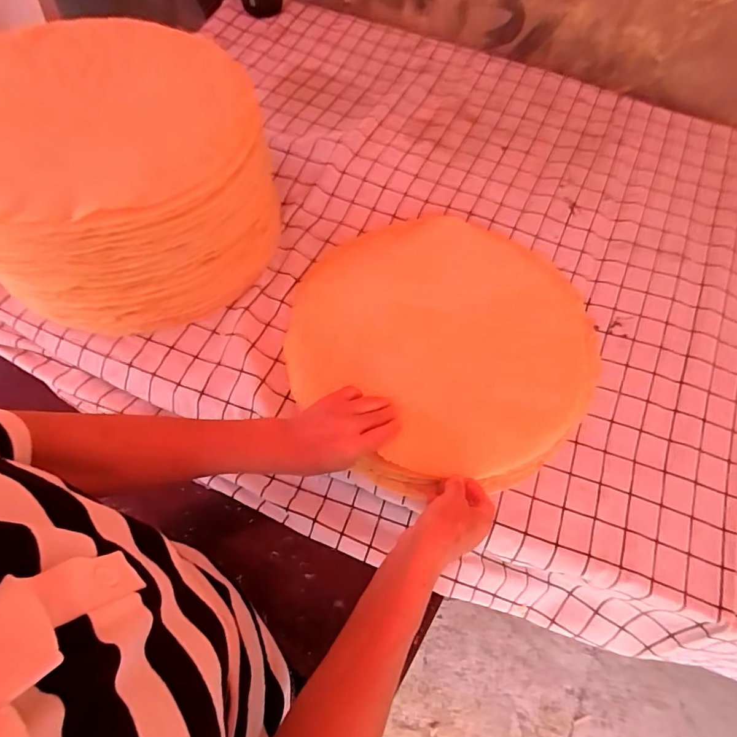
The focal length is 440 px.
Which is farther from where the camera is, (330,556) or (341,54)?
(341,54)

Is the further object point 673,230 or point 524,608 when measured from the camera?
point 673,230

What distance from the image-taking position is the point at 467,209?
2.249 feet

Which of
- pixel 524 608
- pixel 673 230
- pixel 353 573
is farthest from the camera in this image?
pixel 673 230

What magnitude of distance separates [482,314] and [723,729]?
4.060ft

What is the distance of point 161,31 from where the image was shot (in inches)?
24.73

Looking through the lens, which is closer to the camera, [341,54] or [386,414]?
[386,414]

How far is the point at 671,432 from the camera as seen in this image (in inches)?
20.18

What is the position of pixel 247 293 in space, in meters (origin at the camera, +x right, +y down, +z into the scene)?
(-0.161, -0.093, 0.616)

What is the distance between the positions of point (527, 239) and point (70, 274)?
575 mm

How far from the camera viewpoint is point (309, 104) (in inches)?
32.02

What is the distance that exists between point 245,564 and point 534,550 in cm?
32.1

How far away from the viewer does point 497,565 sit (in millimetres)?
494

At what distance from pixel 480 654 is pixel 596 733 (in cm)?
31.3

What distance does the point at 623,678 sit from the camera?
1.008 meters

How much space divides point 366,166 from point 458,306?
304 millimetres

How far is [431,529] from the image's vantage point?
0.370 meters

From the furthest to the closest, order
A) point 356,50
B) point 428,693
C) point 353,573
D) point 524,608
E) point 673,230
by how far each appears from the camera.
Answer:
point 428,693, point 356,50, point 673,230, point 524,608, point 353,573

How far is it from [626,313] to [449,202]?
298 millimetres

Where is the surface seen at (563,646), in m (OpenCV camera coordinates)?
(0.506, 0.723, 1.049)

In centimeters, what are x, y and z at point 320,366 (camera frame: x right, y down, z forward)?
(-5.8, 0.3, 55.3)

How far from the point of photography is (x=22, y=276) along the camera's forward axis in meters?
0.501

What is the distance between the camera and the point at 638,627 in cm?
48.2
